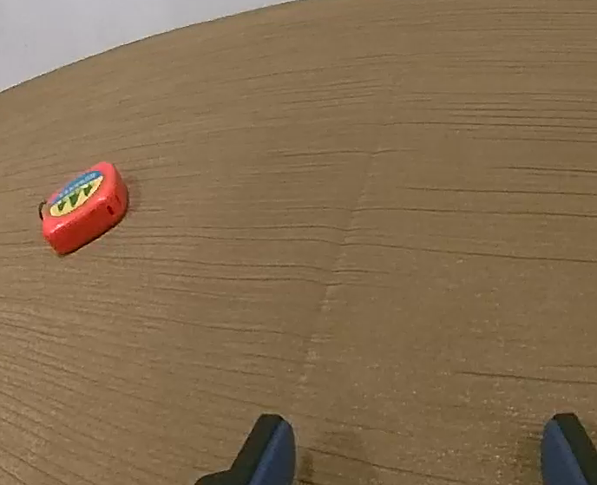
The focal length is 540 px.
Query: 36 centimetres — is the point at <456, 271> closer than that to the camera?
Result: yes
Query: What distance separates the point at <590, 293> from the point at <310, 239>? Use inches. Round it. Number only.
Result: 4
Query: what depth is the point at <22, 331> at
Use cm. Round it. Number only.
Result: 22
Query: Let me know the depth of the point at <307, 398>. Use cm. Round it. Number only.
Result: 14
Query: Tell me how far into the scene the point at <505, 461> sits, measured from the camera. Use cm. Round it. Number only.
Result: 11
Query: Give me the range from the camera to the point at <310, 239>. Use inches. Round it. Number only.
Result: 7
